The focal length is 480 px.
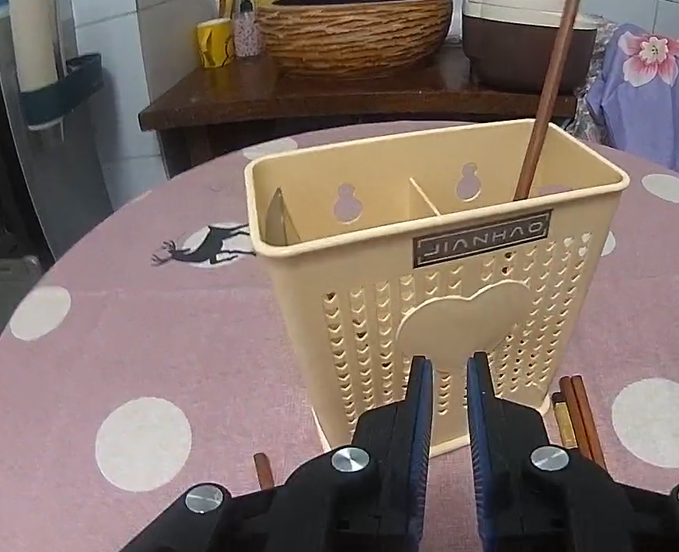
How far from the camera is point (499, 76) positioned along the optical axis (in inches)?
27.52

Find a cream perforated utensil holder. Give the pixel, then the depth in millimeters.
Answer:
[441,262], 158 millimeters

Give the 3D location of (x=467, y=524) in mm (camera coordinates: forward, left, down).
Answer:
(211, -58, 127)

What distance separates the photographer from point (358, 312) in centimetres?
16.4

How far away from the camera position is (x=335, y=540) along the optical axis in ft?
0.220

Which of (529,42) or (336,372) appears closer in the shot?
(336,372)

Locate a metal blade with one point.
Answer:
(280, 217)

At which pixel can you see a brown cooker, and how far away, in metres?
(526, 37), 0.625 metres

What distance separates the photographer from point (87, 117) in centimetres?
86.2

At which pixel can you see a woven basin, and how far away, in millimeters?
[356,29], 710 millimeters

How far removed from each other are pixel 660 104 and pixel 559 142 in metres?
0.658

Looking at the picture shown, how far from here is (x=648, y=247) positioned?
360mm

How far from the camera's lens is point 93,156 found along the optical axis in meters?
0.914

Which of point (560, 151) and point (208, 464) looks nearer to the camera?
point (560, 151)

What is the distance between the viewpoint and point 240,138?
34.55 inches

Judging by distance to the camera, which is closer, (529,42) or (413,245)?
(413,245)

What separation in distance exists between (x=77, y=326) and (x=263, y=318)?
0.557ft

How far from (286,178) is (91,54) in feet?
2.709

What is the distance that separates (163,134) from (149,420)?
29.80 inches

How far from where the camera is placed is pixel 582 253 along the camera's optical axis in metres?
0.175

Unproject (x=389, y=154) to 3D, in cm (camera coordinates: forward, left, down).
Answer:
(20.5, -2.1, -5.4)

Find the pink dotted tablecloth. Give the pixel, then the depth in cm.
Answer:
(155,347), 33.4 cm
